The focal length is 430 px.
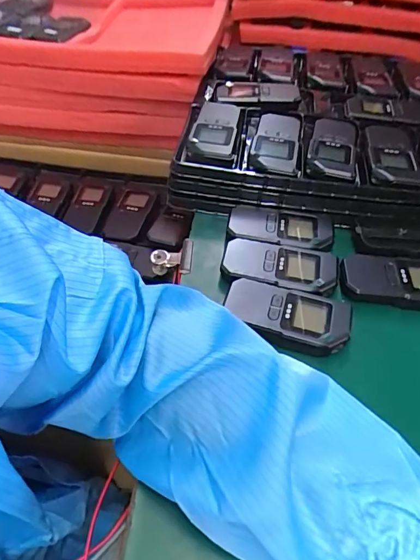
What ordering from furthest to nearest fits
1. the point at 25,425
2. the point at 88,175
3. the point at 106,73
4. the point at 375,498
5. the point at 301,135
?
the point at 88,175
the point at 106,73
the point at 301,135
the point at 25,425
the point at 375,498

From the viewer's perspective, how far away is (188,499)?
0.276 meters

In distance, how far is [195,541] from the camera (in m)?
0.293

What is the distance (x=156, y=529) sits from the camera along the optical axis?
295 millimetres

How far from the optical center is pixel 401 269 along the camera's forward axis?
0.438 meters

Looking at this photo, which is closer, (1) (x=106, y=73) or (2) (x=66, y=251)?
(2) (x=66, y=251)

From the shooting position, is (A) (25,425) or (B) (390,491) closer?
(B) (390,491)

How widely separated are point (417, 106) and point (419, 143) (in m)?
0.086

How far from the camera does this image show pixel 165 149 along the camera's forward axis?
26.98 inches

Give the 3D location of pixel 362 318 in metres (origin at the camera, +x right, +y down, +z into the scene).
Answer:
(0.153, 0.039, 0.430)

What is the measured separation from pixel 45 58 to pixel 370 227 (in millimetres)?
501

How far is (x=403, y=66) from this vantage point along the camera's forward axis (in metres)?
0.650

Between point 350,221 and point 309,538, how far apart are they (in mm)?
337

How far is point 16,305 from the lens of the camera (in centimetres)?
23.6

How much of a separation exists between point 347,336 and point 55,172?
513 millimetres

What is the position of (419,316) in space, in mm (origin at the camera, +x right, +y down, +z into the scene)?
(206, 36, 421)

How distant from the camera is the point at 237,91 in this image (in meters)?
0.611

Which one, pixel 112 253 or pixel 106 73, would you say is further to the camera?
pixel 106 73

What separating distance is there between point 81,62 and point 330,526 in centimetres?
60.9

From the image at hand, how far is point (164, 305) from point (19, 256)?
0.405 feet

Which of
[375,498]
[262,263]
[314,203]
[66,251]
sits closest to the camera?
[375,498]

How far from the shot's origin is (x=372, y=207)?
478 mm

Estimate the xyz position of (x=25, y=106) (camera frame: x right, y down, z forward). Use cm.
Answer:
(-28.6, -26.8, 66.4)
